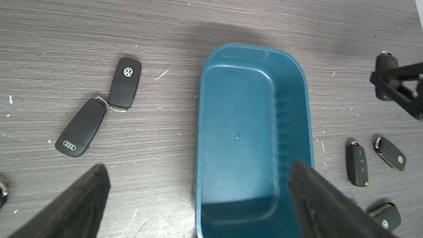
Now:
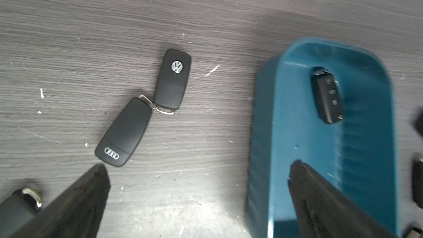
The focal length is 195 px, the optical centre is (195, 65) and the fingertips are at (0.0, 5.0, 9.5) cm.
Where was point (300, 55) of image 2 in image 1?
[228, 58]
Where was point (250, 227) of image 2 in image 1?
[195, 209]
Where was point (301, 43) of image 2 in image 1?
[224, 47]
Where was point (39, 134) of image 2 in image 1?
[7, 134]
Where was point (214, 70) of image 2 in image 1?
[163, 74]
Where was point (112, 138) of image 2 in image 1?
[71, 134]
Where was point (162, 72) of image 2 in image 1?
[116, 77]
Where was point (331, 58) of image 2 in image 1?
[259, 59]
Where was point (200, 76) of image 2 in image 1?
[151, 80]
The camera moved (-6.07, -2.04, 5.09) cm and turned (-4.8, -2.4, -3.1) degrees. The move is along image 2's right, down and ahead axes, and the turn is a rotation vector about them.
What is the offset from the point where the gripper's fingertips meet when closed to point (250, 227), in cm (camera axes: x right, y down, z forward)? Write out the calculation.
Match in image 1: (195, 209)
Lens distortion: small
With the camera's turn undone = (195, 209) rotated by (4.8, 2.4, 3.1) degrees = (196, 185)
Disparity in x = 196 - 250 = -54 px
Pixels from centre = 196 - 195 = 1 px
Depth = (focal length * move right - pixels from centre * move ahead) / disparity = (195 * (-6.07) - 1 * 5.09) / (-54) = (-1183.65 - 5.09) / (-54) = -1188.74 / (-54) = 22.0 cm
Right of the camera ~ 6.3 cm
Down from the camera ~ 17.1 cm
Offset = (right, down, depth) - fingertips = (6.3, 17.1, 22.0) - (0.0, 5.0, 9.5) = (6.3, 12.1, 12.5) cm
Would closing now pinch that exact spot? no
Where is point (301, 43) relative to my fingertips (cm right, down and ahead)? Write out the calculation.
Match in image 1: (224, 47)
Lens distortion: small
With the camera's turn undone = (224, 47) rotated by (4.8, 2.4, 3.1) degrees = (234, 32)
Disparity in x = 234 - 301 = -67 px
Pixels from centre = 234 - 195 = 39 px
Depth = (focal length * move right - pixels from centre * move ahead) / disparity = (195 * (-6.07) - 39 * 5.09) / (-67) = (-1183.65 - 198.51) / (-67) = -1382.16 / (-67) = 20.6 cm
Right of the camera = (x - centre x) * depth / focal length = (301 - 195) * 20.6 / 195 = 11.2 cm
Down from the camera = (y - centre y) * depth / focal length = (43 - 65) * 20.6 / 195 = -2.3 cm
Offset = (right, down, depth) - fingertips = (11.2, -2.3, 20.6) - (0.0, 5.0, 9.5) = (11.2, -7.3, 11.1) cm
Would closing now pinch that exact spot? no
